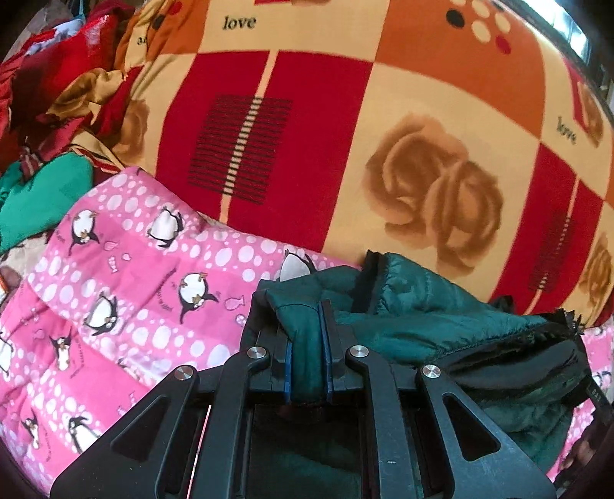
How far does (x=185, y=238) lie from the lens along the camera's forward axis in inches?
10.08

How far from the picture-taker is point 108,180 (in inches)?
8.92

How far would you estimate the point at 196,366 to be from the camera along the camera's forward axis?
17.2cm

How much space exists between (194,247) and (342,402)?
240 millimetres

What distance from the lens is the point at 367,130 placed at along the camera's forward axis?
0.240 metres

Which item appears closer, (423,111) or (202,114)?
(423,111)

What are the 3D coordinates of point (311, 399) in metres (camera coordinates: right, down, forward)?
(0.003, 0.057, 0.078)

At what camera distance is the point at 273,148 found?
26.7cm

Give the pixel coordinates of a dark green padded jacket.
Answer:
(441,319)

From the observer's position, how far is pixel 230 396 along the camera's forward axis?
0.185 feet

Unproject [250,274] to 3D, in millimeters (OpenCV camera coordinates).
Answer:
(-57, 24, 246)

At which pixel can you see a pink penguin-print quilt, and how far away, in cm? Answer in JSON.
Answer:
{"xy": [127, 284], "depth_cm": 21.0}

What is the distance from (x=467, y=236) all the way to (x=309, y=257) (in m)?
0.205

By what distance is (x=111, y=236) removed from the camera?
0.219 m

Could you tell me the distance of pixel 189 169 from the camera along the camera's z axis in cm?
28.3

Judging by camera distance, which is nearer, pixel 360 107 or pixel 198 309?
pixel 198 309

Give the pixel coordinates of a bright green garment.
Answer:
[42, 196]

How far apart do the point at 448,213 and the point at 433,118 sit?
0.117 metres

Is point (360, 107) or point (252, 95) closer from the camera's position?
point (360, 107)

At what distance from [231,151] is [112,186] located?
0.172m
